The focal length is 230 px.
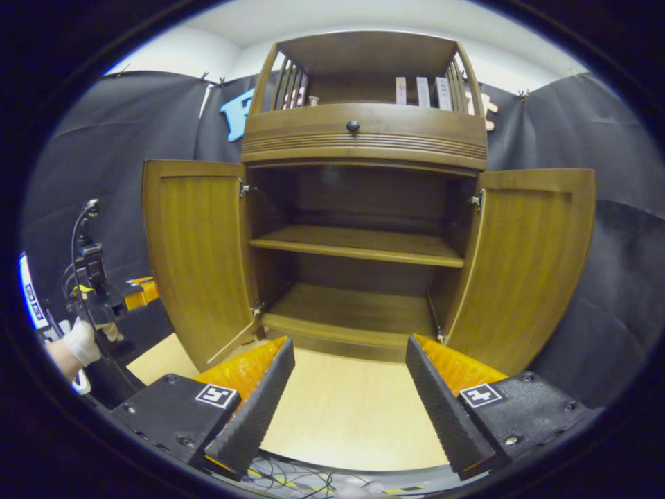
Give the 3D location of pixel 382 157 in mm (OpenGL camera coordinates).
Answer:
(95, 206, -397)

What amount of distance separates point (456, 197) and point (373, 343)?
530 mm

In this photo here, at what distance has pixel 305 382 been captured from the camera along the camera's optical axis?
484mm

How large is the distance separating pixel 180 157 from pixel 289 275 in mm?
989

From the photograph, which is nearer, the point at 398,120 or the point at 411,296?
the point at 398,120

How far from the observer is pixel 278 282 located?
0.762 metres

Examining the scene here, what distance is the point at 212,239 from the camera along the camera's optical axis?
428mm

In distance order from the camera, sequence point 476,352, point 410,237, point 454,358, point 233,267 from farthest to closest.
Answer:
point 410,237 > point 233,267 > point 476,352 > point 454,358

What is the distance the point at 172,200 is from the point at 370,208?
25.95 inches

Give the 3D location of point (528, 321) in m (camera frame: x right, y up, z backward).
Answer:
(0.267, -0.112, -0.200)

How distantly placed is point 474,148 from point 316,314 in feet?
2.227

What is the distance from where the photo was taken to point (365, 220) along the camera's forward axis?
32.42 inches

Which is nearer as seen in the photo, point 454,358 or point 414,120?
point 454,358

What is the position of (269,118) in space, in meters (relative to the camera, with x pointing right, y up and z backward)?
(-0.153, 0.347, -0.424)

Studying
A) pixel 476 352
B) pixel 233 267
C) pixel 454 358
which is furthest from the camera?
pixel 233 267

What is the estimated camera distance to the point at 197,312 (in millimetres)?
397

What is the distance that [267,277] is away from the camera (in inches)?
26.88

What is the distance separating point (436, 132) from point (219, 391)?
0.514 m

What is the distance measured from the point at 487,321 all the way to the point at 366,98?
0.950 meters

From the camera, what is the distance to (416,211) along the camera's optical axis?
30.34 inches

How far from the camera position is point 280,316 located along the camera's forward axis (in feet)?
2.158

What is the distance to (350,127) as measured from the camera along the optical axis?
1.263 feet
